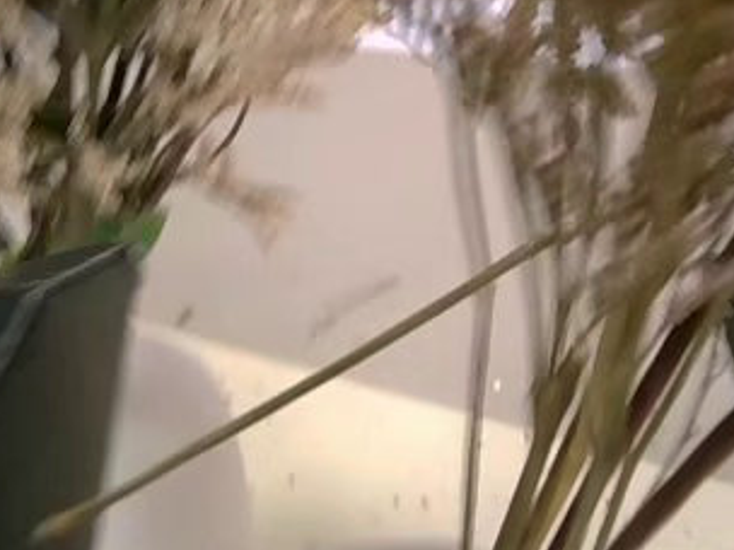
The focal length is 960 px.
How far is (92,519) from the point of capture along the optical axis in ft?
0.30

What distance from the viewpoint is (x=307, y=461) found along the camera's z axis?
36.5cm

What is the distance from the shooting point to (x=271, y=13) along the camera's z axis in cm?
14.6

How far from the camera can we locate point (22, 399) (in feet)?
0.24

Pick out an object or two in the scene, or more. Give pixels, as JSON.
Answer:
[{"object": "stems", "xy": [585, 486]}]

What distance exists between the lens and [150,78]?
0.520ft
